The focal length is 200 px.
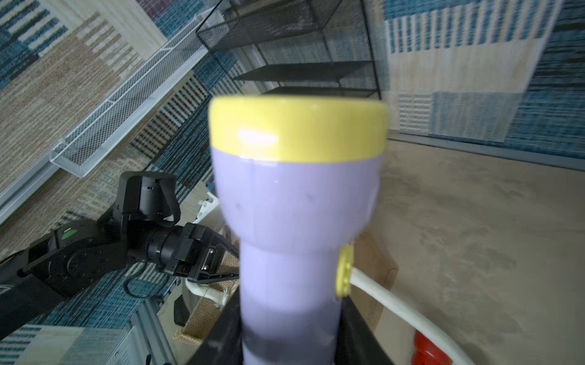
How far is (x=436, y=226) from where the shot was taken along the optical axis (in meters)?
0.39

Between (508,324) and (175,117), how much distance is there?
0.77m

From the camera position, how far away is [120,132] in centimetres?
43.7

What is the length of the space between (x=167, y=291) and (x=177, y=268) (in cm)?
47.0

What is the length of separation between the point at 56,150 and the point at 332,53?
1.978 feet

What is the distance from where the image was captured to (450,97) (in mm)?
407

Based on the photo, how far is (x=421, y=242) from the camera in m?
0.39

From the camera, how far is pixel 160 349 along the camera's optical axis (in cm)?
52.7

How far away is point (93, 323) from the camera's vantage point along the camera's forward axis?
560 millimetres

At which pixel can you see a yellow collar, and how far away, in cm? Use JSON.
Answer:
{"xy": [300, 131], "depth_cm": 4.9}

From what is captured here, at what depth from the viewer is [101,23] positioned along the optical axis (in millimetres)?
425

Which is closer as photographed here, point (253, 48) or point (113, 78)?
point (113, 78)

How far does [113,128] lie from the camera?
1.489 ft

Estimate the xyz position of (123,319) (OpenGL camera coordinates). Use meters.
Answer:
(-0.497, -0.388, -0.614)

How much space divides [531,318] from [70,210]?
864 millimetres

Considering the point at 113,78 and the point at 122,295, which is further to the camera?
the point at 122,295

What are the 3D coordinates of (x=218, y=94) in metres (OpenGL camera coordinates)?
(-0.222, 0.251, -0.639)

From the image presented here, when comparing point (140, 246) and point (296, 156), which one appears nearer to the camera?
point (296, 156)
